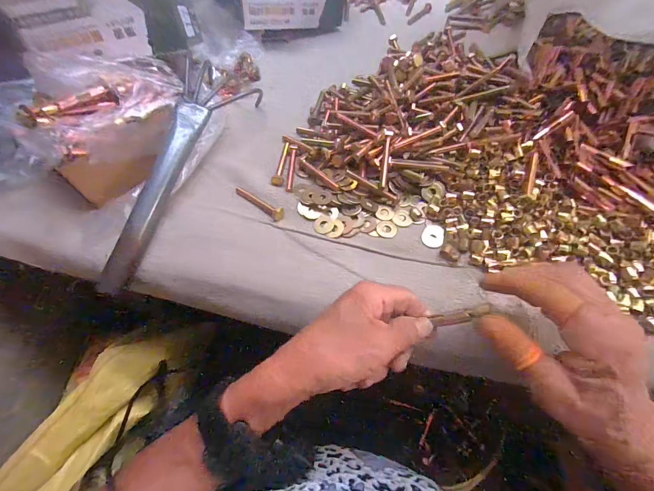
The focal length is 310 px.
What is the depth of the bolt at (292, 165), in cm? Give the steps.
Edges: (293, 144), (289, 192)
Actual span ~ 5.6 cm
Span in pixels = sqrt((293 - 289)**2 + (192 - 144)**2) = 48 px
Depth = focal length * actual span / span in pixels = 310 * 5.6 / 48 = 36.2 cm
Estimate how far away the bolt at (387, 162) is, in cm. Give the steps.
Edges: (389, 130), (383, 188)
Actual span ~ 6.2 cm
Span in pixels = sqrt((389 - 383)**2 + (188 - 130)**2) = 58 px
Depth = focal length * actual span / span in pixels = 310 * 6.2 / 58 = 33.1 cm
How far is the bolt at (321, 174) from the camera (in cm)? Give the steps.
Edges: (299, 160), (339, 190)
Actual span ~ 5.6 cm
Span in pixels = sqrt((339 - 299)**2 + (190 - 160)**2) = 50 px
Depth = focal length * actual span / span in pixels = 310 * 5.6 / 50 = 34.7 cm
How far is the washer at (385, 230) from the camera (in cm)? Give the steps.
Edges: (375, 229), (397, 229)
Actual span ~ 2.3 cm
Span in pixels = 397 - 375 = 22 px
Depth = focal length * actual span / span in pixels = 310 * 2.3 / 22 = 32.4 cm
